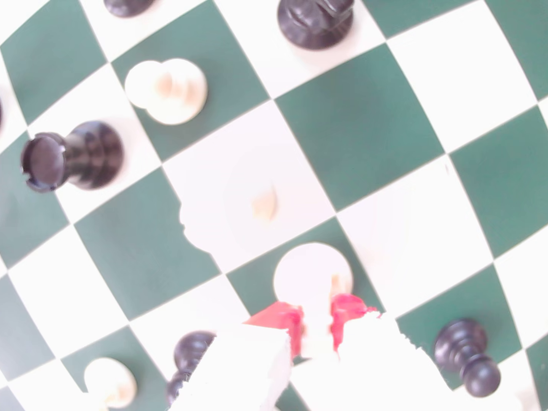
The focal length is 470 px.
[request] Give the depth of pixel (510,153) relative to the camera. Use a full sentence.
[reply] The distance from the camera to pixel (510,153) comes out to 13 centimeters.
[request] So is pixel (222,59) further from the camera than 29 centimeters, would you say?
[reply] Nope.
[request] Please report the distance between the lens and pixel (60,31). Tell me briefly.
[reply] Pixel (60,31) lies at roughly 13 centimeters from the camera.
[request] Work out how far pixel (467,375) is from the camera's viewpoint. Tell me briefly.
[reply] The z-distance from the camera to pixel (467,375) is 11 centimeters.
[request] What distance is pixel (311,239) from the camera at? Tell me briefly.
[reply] Pixel (311,239) sits 13 centimeters from the camera.
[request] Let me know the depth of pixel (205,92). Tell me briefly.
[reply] The camera sees pixel (205,92) at a depth of 13 centimeters.
